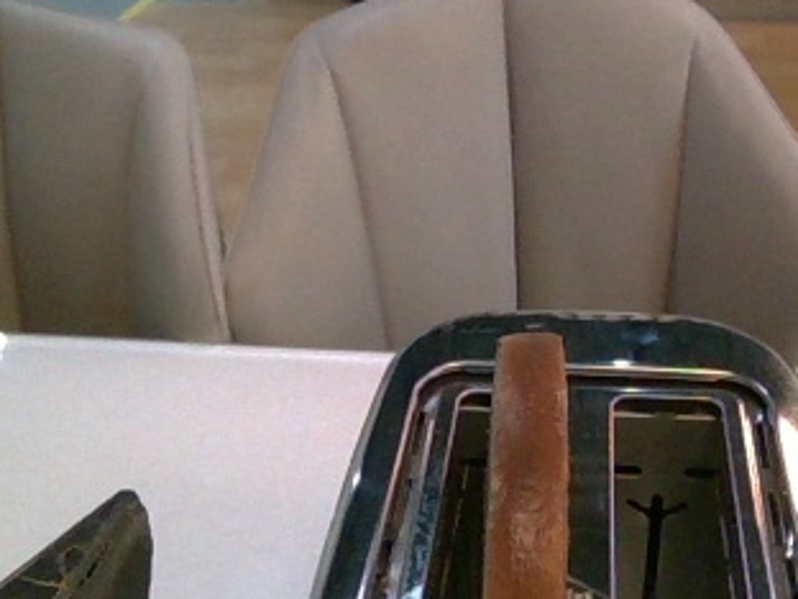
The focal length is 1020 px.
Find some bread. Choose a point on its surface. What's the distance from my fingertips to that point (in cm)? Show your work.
Where the fingertips would meet: pixel (563, 535), depth ≈ 10.0 cm
Bread: pixel (525, 523), depth ≈ 24.5 cm
Ahead = object depth - fingertip depth = 24.5 - 10.0 = 14.5 cm
Right of the fingertips ≈ 0.2 cm
Down from the fingertips ≈ 3.0 cm
Total distance = sqrt(ahead^2 + right^2 + down^2) = sqrt(14.5^2 + 0.2^2 + 3.0^2) = 14.8 cm
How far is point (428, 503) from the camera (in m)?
0.32
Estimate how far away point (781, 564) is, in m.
0.30
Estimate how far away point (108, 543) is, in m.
0.09
